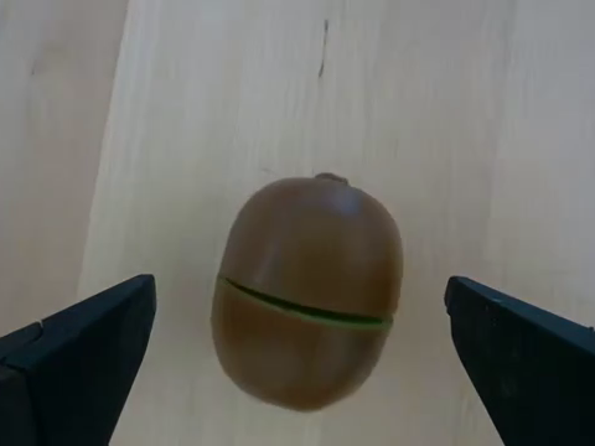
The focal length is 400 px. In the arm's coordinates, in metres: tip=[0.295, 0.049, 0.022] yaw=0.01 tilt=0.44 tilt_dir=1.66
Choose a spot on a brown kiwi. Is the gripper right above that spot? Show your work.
Brown kiwi: pixel (306, 297)
Going straight down, the gripper lands at: (302, 297)
Gap right in the picture: about 0.000 m
Gap up in the picture: about 0.001 m
Picture right, in the arm's axes = (cos(yaw), sin(yaw)) = (cos(0.01), sin(0.01)) = (1.000, 0.010)
Picture up, in the arm's axes = (-sin(yaw), cos(yaw)) = (-0.010, 1.000)
Move = gap right * picture right + gap up * picture up = 0.000 * (1.000, 0.010) + 0.001 * (-0.010, 1.000) = (0.000, 0.001) m
Goal = tip + move = (0.295, 0.049) + (0.000, 0.001) = (0.295, 0.050) m
Length of the move = sqrt(0.000^2 + 0.001^2) = 0.001 m
Lined up (within 0.02 m)? 0.001 < 0.02, so yes
